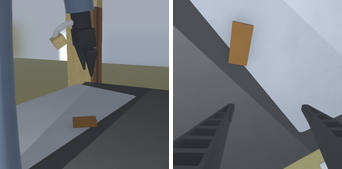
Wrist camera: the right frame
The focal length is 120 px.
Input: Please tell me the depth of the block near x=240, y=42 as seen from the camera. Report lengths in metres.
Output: It's about 0.190 metres away.
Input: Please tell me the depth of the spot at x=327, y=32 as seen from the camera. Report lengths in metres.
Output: It's about 0.210 metres away.
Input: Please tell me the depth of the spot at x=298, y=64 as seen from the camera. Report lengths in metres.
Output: It's about 0.237 metres away.
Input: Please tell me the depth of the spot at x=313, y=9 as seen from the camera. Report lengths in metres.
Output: It's about 0.190 metres away.
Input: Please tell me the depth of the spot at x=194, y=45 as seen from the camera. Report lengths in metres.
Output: It's about 0.204 metres away.
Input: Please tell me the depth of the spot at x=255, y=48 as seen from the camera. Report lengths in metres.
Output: It's about 0.214 metres away.
